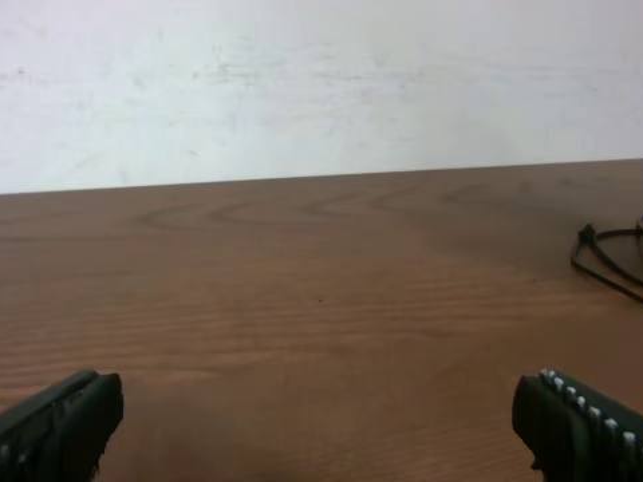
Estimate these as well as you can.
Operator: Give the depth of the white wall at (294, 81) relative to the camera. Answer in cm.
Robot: Its depth is about 55.2 centimeters.
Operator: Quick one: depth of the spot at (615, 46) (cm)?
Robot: Its depth is about 63.9 centimeters.
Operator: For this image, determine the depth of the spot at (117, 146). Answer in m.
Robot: It's 0.538 meters away.
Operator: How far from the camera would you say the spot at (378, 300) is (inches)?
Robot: Roughly 15.6 inches.
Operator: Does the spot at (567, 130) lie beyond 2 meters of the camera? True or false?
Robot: false
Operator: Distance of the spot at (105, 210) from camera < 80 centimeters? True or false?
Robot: true
